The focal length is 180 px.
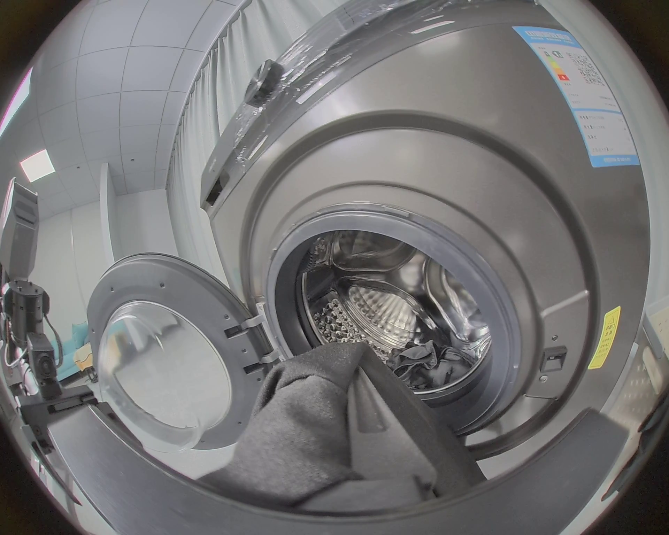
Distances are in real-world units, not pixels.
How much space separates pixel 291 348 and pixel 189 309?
0.192 metres

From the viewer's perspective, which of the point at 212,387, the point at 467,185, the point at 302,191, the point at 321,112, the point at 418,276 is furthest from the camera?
the point at 418,276

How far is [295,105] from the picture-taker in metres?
0.135

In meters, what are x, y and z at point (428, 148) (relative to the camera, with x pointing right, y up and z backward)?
(0.063, 0.080, -0.100)

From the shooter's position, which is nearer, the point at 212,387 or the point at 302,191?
the point at 302,191

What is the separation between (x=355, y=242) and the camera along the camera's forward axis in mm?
514

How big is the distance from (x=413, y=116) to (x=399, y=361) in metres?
0.391

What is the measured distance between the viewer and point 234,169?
0.222m

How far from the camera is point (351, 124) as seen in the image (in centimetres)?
12.1

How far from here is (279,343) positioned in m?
0.302

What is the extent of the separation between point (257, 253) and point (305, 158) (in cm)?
16.3

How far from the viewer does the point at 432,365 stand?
0.296m

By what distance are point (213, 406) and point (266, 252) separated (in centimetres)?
33.1

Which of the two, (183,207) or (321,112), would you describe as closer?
(321,112)

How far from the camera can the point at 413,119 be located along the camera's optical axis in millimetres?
96

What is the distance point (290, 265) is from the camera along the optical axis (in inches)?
9.76

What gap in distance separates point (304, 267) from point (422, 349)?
0.275 metres

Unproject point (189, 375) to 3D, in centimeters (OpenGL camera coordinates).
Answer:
(-26.9, -20.1, -24.3)

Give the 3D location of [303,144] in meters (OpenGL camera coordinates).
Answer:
(-0.030, 0.119, -0.151)

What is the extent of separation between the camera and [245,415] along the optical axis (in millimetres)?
281

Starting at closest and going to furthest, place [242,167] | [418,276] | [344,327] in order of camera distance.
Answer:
1. [242,167]
2. [418,276]
3. [344,327]

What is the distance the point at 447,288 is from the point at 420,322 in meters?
0.131

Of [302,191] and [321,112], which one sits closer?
[321,112]
